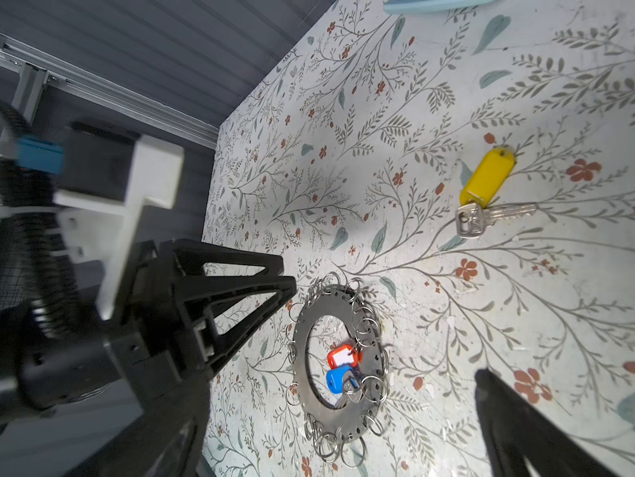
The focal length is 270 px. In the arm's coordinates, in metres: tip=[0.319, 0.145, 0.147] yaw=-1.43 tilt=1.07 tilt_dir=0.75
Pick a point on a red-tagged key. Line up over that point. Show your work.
Red-tagged key: at (341, 356)
Going straight down, the gripper lands at: (483, 357)
Error right in the picture ≈ -0.139 m
Error up in the picture ≈ -0.007 m
Picture right, in the arm's axes = (cos(yaw), sin(yaw)) = (cos(-1.43), sin(-1.43)) = (0.140, -0.990)
Picture up, in the arm's axes = (-sin(yaw), cos(yaw)) = (0.990, 0.140)
Move = error right × picture right + error up × picture up = -0.139 × (0.140, -0.990) + (-0.007) × (0.990, 0.140) = (-0.026, 0.137) m
Target = tip + move = (0.319, 0.145) + (-0.026, 0.137) = (0.293, 0.282) m
Distance to move = √((-0.026)² + 0.137²) = 0.139 m
Lined up to begin with (within 0.02 m)? 0.139 ≥ 0.02, so no
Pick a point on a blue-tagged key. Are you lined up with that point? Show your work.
Blue-tagged key: at (335, 380)
Going straight down, the gripper lands at: (483, 357)
Error right in the picture ≈ -0.148 m
Error up in the picture ≈ -0.027 m
Picture right, in the arm's axes = (cos(yaw), sin(yaw)) = (cos(-1.43), sin(-1.43)) = (0.140, -0.990)
Picture up, in the arm's axes = (-sin(yaw), cos(yaw)) = (0.990, 0.140)
Move = error right × picture right + error up × picture up = -0.148 × (0.140, -0.990) + (-0.027) × (0.990, 0.140) = (-0.047, 0.143) m
Target = tip + move = (0.319, 0.145) + (-0.047, 0.143) = (0.272, 0.288) m
Distance to move = √((-0.047)² + 0.143²) = 0.151 m
Lined up (within 0.02 m)? 0.151 ≥ 0.02, so no
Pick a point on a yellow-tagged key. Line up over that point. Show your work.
Yellow-tagged key: at (487, 175)
Going straight down, the gripper lands at: (483, 357)
Error right in the picture ≈ 0.026 m
Error up in the picture ≈ 0.120 m
Picture right, in the arm's axes = (cos(yaw), sin(yaw)) = (cos(-1.43), sin(-1.43)) = (0.140, -0.990)
Picture up, in the arm's axes = (-sin(yaw), cos(yaw)) = (0.990, 0.140)
Move = error right × picture right + error up × picture up = 0.026 × (0.140, -0.990) + 0.120 × (0.990, 0.140) = (0.122, -0.009) m
Target = tip + move = (0.319, 0.145) + (0.122, -0.009) = (0.441, 0.136) m
Distance to move = √(0.122² + (-0.009)²) = 0.122 m
Lined up to begin with (within 0.02 m)? 0.122 ≥ 0.02, so no
